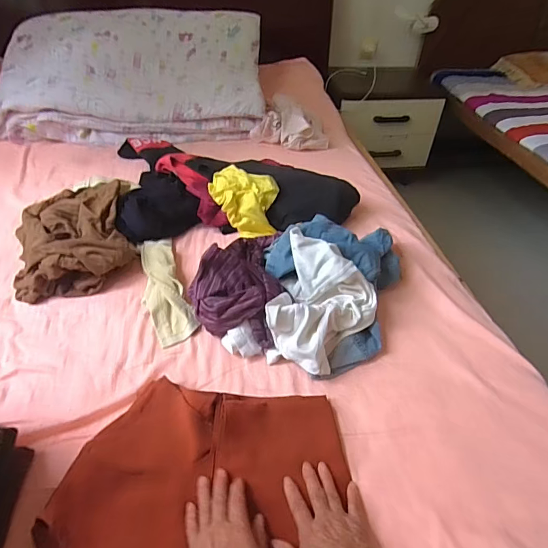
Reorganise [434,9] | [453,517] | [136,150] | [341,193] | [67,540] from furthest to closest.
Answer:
[434,9]
[136,150]
[341,193]
[453,517]
[67,540]

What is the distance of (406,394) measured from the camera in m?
0.675

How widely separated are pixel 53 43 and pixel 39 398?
58.03 inches

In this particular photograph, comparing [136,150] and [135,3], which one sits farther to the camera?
[135,3]

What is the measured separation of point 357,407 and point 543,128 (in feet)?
5.703

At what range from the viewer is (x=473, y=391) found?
67.5cm

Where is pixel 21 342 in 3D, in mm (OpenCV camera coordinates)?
(-452, 122, 727)

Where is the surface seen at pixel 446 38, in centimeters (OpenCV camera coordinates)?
(95.0, -129.8, 223.7)

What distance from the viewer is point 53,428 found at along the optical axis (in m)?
0.596

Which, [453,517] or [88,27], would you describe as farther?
[88,27]

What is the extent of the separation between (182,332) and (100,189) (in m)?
0.453

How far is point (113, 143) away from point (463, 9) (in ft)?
6.554

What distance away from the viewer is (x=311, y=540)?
1.558ft

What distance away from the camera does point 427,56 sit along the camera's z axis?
2.277 meters

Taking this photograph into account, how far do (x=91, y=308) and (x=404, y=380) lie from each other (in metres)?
0.597

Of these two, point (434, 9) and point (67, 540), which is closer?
point (67, 540)

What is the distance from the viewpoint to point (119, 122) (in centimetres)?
135.2

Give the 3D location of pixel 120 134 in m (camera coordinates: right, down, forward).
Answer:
(-0.517, -0.469, 1.369)

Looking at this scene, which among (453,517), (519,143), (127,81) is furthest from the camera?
(519,143)

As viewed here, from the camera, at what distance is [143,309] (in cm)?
78.1

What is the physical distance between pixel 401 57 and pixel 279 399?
89.24 inches

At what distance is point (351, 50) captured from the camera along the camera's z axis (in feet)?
7.263

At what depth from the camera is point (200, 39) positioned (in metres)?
1.655
